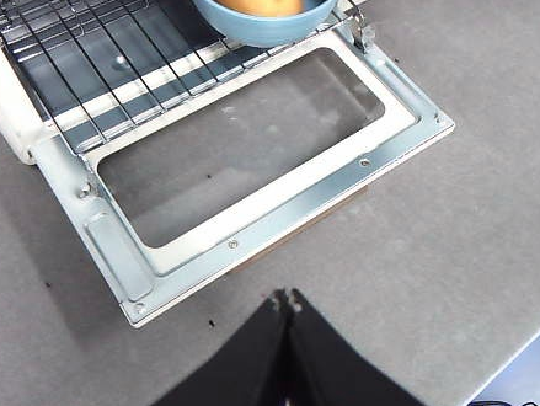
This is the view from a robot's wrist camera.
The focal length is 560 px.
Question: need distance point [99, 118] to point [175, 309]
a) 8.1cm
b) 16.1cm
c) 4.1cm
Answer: b

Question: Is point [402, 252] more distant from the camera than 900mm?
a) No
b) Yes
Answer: a

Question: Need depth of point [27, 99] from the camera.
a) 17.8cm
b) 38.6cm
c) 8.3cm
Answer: b

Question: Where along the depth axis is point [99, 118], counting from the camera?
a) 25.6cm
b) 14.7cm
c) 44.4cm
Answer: c

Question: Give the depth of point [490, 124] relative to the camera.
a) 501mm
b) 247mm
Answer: a

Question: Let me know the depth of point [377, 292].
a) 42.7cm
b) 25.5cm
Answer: a

